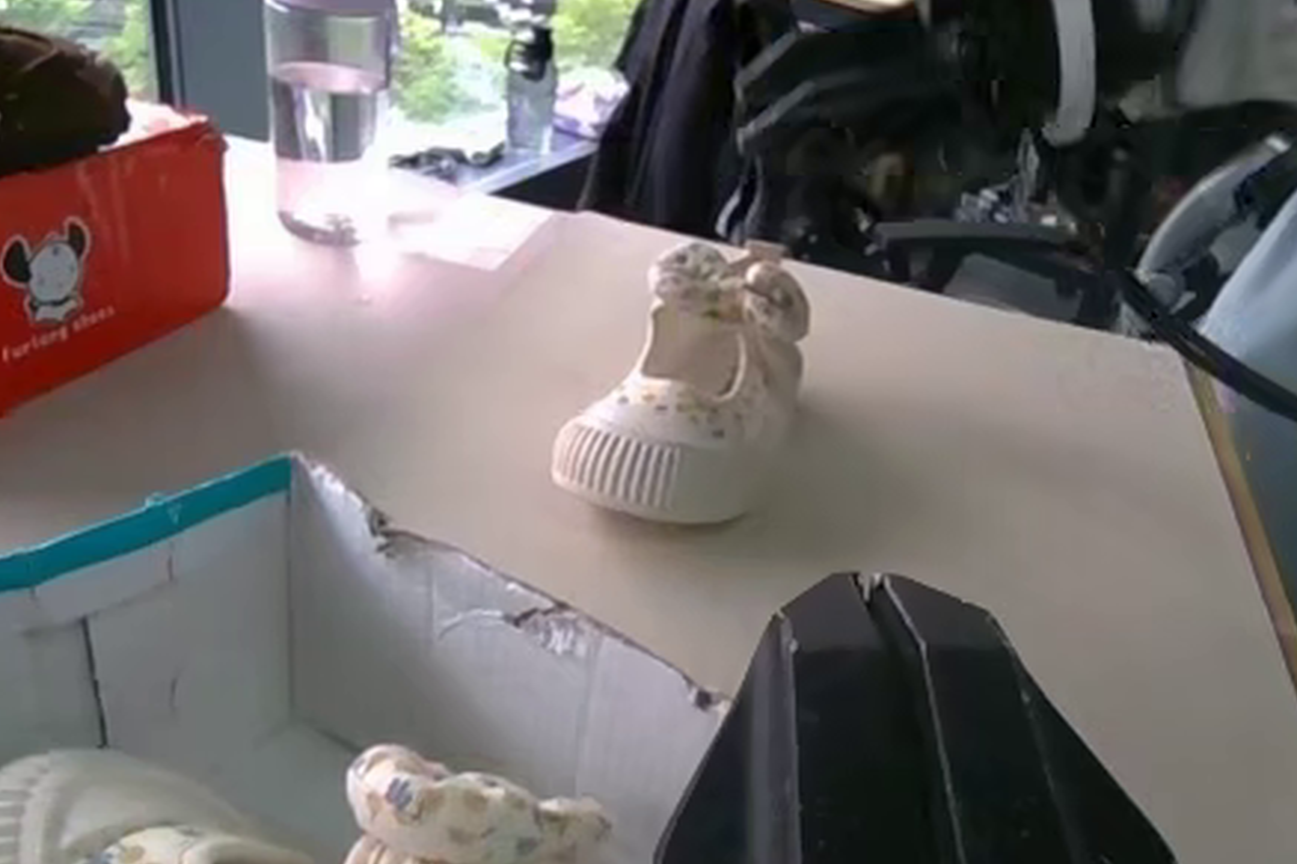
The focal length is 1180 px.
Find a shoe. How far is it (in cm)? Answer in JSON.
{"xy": [675, 449], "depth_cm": 43.6}
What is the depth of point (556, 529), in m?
0.449
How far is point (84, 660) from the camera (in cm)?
26.7
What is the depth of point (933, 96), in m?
0.398
